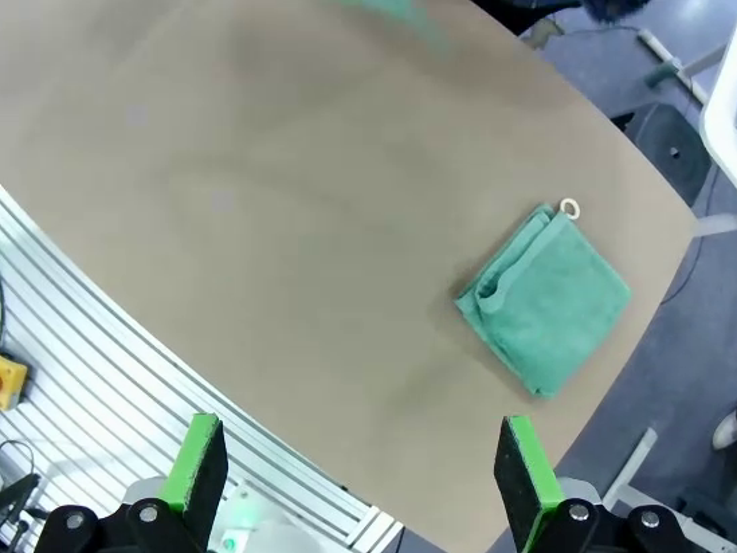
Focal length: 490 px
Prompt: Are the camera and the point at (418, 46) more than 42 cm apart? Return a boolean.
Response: True

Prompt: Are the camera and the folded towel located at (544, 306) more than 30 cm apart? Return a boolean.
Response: True

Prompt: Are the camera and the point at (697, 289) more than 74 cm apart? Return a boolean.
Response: True

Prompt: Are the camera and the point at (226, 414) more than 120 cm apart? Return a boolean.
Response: False

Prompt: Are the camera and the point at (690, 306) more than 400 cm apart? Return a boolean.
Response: False

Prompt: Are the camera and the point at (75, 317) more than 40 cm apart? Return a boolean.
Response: True

